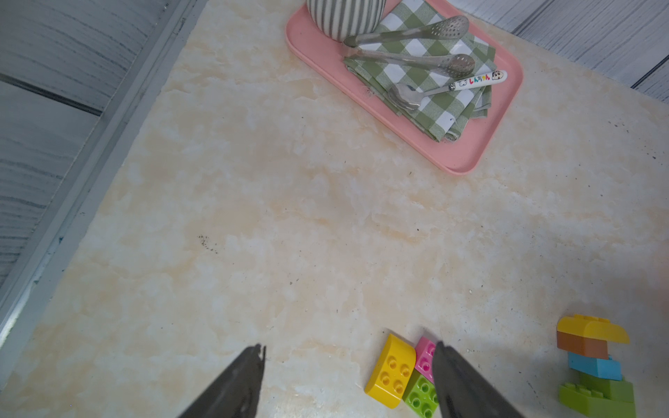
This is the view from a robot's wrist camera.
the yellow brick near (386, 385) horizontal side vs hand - Right
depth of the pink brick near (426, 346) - 25.4 cm
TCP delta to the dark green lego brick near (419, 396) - 7.8 cm to the right, 17.1 cm down, 7.6 cm forward
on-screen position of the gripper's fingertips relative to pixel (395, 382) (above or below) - Above
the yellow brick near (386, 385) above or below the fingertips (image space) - Below
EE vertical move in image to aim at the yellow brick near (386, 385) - Down
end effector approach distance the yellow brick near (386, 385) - 8.0 cm
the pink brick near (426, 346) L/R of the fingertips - Right
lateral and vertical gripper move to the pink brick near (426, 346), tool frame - 9.0 cm to the right, 14.0 cm down
